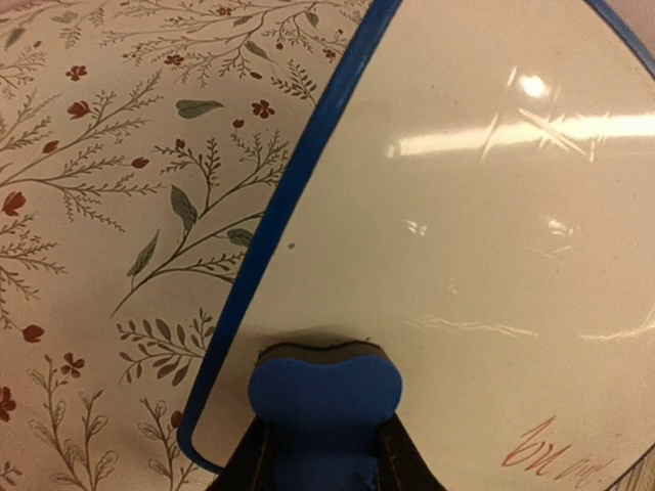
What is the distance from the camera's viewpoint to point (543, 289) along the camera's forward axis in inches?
3.58

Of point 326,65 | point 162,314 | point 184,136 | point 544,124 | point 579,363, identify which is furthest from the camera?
point 326,65

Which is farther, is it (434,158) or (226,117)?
(226,117)

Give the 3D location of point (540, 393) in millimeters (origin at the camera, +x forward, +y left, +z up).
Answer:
(107, -82, -58)

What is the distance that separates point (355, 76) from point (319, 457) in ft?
0.296

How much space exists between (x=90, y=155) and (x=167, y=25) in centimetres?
14.5

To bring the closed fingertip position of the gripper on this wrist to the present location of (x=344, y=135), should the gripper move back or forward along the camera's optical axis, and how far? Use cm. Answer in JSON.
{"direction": "back", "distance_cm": 1.9}

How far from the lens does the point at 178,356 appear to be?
0.148 m

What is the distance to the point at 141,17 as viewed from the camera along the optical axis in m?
0.227

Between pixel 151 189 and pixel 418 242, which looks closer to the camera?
pixel 418 242

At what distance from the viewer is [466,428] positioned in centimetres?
11.0

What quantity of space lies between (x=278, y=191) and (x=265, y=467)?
68 millimetres

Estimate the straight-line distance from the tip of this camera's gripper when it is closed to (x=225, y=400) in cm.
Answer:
3.3

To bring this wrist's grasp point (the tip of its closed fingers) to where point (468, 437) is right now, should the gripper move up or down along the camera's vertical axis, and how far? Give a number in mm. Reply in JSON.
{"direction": "down", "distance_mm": 24}

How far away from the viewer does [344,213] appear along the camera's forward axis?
0.267ft

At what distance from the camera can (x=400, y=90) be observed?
0.234 ft

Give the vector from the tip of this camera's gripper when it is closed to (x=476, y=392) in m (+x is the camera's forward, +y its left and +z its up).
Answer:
(0.010, -0.051, 0.000)

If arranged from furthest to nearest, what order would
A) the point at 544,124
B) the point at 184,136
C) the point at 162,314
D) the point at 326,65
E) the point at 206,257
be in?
the point at 326,65 > the point at 184,136 > the point at 206,257 > the point at 162,314 > the point at 544,124

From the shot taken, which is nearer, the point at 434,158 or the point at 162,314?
the point at 434,158

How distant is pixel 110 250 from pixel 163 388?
0.074m

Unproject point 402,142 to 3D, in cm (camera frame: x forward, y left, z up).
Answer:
(7.6, -1.8, 2.2)

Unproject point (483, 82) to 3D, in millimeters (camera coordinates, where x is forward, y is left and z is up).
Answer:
(70, -37, 37)

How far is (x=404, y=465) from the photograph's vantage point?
6.6cm

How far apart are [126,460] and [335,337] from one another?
0.120 m

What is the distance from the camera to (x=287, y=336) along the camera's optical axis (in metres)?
0.092

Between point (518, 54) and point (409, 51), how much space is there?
28 millimetres

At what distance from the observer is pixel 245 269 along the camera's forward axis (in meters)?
0.085
